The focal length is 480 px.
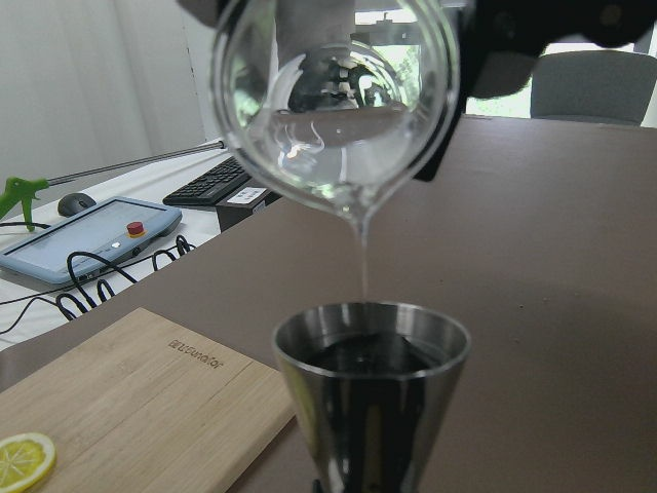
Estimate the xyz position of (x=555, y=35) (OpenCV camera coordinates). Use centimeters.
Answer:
(8.6, -8.1, 18.1)

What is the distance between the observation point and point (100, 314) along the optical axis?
555 mm

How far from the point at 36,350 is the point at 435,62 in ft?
1.76

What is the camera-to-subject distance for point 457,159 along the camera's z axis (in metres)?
0.95

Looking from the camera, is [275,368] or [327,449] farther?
[275,368]

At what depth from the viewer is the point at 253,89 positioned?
0.09m

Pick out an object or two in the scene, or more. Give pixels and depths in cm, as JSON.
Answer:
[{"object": "steel jigger", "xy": [372, 395], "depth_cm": 9.5}, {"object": "thin stream", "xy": [362, 257], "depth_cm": 63.2}]

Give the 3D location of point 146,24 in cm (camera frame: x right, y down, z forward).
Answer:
(-82.0, -101.0, 213.6)

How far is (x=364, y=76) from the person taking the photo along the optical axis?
98 mm

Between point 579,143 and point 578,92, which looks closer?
point 579,143

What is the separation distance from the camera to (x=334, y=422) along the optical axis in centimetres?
10.2

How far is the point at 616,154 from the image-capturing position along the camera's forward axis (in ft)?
2.98

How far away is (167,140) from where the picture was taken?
2401 mm

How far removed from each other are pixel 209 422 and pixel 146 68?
2.25 metres

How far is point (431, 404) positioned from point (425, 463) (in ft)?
0.08

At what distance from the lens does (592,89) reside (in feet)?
5.93

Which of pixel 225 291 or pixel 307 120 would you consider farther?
pixel 225 291

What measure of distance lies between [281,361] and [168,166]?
4.412 ft
